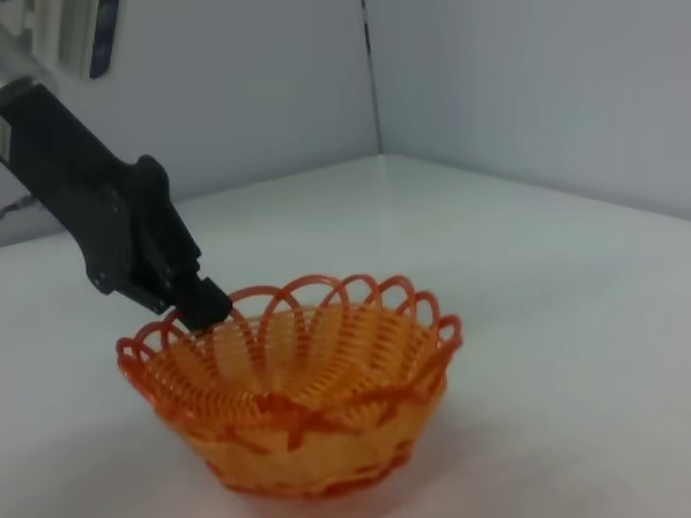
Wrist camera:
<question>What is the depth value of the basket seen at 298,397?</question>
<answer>44 cm</answer>
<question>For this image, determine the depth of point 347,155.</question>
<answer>100 cm</answer>
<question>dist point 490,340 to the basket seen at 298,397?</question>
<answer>13 cm</answer>
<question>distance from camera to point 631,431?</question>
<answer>41 cm</answer>
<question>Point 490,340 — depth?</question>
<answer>52 cm</answer>
